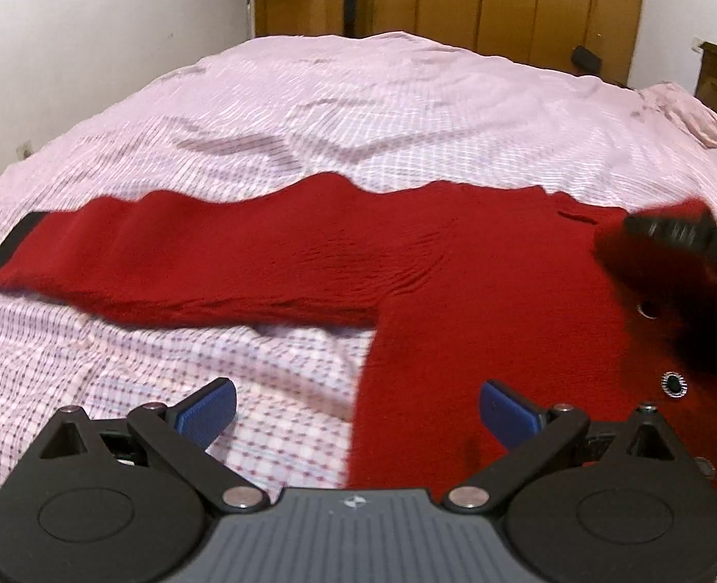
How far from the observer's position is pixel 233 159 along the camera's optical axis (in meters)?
0.373

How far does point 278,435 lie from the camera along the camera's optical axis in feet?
0.531

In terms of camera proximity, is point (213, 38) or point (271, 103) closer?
point (271, 103)

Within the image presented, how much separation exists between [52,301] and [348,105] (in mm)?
459

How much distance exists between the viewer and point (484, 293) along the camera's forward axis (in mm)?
252

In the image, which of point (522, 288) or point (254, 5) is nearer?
point (522, 288)

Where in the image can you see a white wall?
(76, 39)

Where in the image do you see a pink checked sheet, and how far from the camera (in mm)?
[332, 109], 497 mm

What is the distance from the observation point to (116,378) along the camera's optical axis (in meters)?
0.182

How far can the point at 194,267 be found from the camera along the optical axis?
247 millimetres

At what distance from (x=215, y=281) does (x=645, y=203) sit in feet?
1.635

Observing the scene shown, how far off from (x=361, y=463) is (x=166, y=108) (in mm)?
642

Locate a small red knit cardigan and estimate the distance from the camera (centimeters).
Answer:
(486, 290), 25.4 centimeters

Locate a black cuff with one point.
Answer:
(6, 251)

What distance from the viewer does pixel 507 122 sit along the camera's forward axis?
540 mm

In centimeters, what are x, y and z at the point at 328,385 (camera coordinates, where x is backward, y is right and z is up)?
(-19.2, -1.5, -4.8)

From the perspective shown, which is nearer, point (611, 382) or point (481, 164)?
point (611, 382)

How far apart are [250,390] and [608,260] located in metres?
0.285

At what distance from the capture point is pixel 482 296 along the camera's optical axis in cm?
24.9

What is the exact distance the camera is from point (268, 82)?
638 millimetres

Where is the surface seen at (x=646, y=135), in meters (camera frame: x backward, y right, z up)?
(-0.642, 0.657, 0.361)
